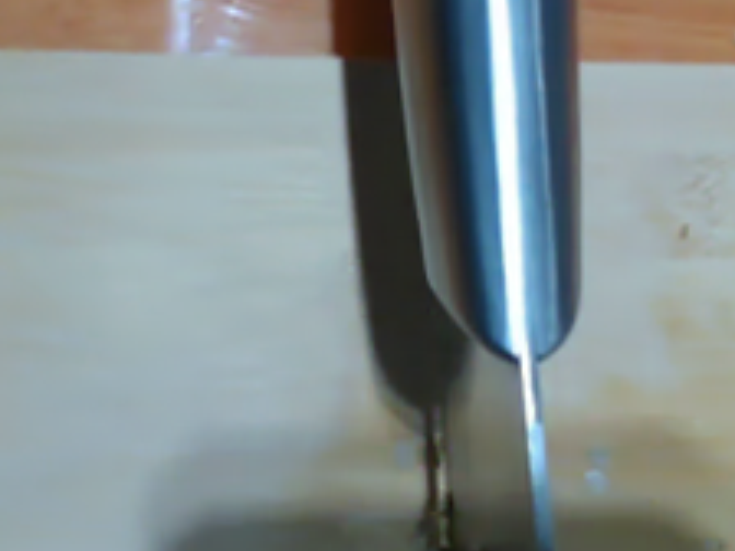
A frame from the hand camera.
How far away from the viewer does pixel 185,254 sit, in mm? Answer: Approximately 269 millimeters.
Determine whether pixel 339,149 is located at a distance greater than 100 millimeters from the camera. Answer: yes
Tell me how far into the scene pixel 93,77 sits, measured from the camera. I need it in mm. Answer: 269 millimeters.
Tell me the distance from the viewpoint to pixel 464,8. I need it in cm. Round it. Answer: Depth: 17 centimeters.
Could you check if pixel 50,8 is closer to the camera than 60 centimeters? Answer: yes
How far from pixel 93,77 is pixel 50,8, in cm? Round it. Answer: About 3 centimeters apart.
